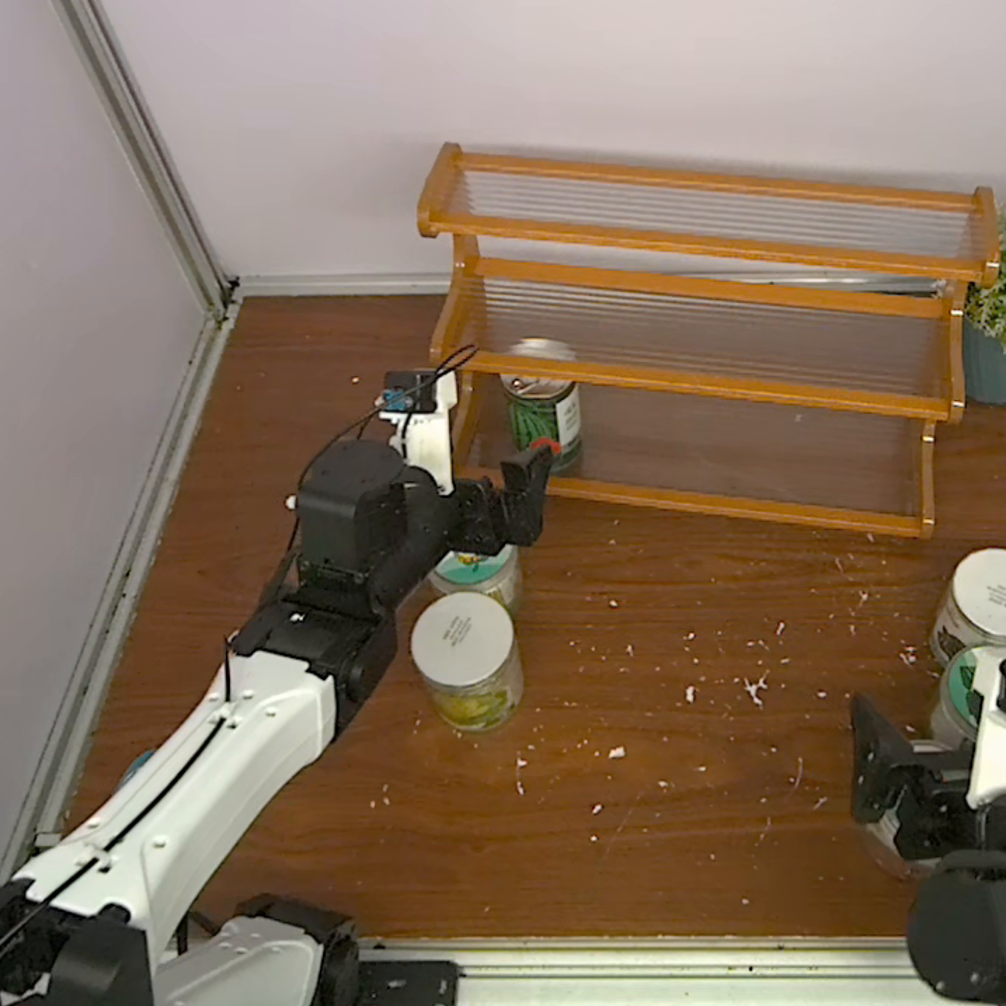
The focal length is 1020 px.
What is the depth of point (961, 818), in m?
0.606
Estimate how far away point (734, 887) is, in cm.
80.9
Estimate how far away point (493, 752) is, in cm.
88.0
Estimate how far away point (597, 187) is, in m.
0.926
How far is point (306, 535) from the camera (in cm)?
62.6
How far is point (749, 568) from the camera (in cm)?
98.7
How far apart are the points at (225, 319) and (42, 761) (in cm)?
52.6
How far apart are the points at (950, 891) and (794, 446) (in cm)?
62.3
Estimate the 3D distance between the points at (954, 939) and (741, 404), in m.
0.504
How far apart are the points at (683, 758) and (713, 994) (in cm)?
17.7
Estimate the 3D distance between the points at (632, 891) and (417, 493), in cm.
36.8
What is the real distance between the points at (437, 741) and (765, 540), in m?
0.361
